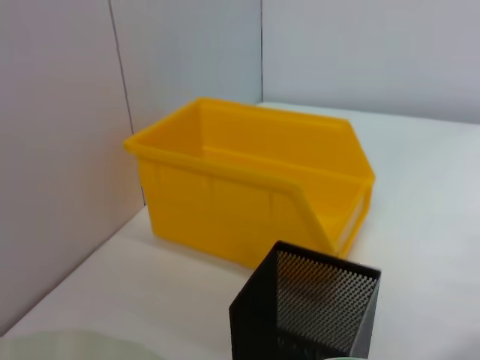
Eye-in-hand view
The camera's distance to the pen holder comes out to 13 inches.
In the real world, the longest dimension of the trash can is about 10 inches.
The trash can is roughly 7 inches across.
